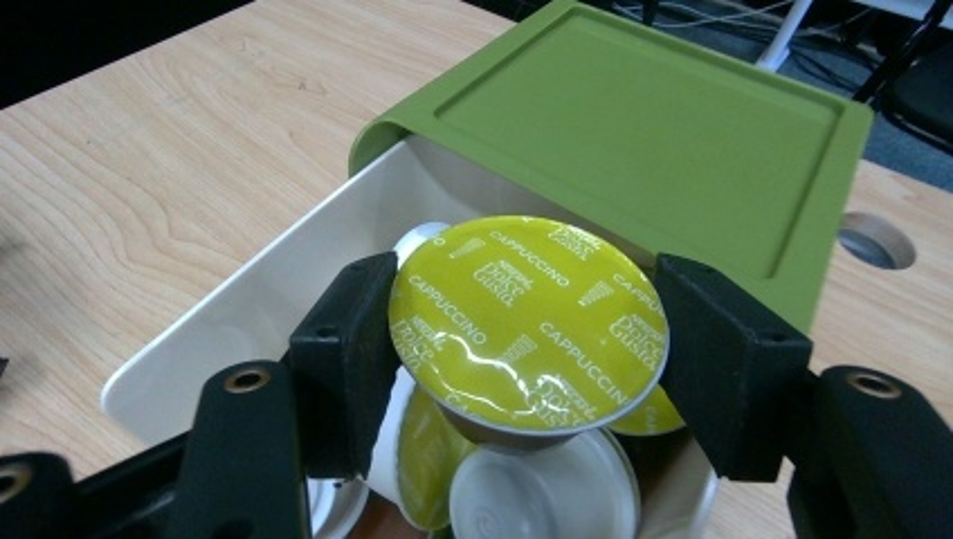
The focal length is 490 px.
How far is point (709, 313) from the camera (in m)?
0.077
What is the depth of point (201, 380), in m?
0.141
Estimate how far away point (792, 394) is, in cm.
6.8
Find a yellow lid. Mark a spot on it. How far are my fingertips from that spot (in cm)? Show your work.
Where the fingertips would meet: at (514, 297), depth ≈ 11.2 cm
Yellow lid: at (531, 329), depth ≈ 7.9 cm
Ahead = object depth - fingertip depth = 7.9 - 11.2 = -3.3 cm
Right of the fingertips ≈ 0.0 cm
Down from the fingertips ≈ 0.3 cm
Total distance = √(ahead² + right² + down²) = √((-3.3)² + 0.0² + 0.3²) = 3.3 cm
